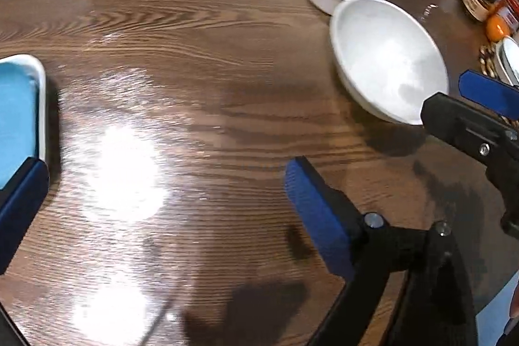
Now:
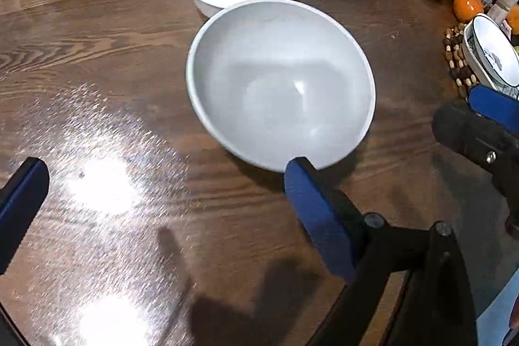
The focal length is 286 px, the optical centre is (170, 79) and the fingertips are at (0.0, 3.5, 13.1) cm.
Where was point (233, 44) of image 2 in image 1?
[346, 32]
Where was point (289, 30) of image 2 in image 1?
[385, 27]
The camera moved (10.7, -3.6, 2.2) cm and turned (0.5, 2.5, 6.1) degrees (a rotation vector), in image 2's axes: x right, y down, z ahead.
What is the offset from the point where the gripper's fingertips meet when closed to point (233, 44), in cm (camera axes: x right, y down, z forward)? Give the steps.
Same point in image 1: (346, 32)
Lens distortion: too large to triangulate
Depth: about 22.5 cm
Right of the camera: about 5.1 cm
Down from the camera: about -2.8 cm
Offset = (right, down, depth) - fingertips = (5.1, -2.8, 22.5) - (0.0, 3.5, 13.1) = (5.1, -6.3, 9.4) cm
Would the fingertips close on that exact spot? no
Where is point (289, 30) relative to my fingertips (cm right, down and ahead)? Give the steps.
Same point in image 1: (385, 27)
Lens distortion: too large to triangulate
Depth: about 22.5 cm
Right of the camera: about 10.1 cm
Down from the camera: about -4.1 cm
Offset = (right, down, depth) - fingertips = (10.1, -4.1, 22.5) - (0.0, 3.5, 13.1) = (10.1, -7.6, 9.4) cm
Would the fingertips close on that exact spot? no
